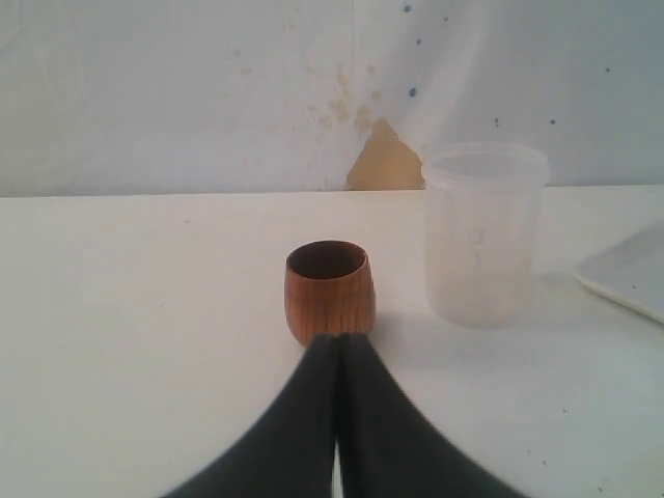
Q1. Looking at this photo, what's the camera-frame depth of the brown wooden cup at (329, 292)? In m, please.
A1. About 0.367 m.

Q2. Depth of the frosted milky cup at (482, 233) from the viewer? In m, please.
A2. Around 0.390 m.

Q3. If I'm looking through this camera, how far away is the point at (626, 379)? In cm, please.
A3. It's 38.0 cm away.

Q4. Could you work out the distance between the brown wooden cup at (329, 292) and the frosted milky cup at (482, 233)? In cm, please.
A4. Roughly 12.6 cm.

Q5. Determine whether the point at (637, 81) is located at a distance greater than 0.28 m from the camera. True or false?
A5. True.

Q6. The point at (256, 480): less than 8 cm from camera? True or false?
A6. True.

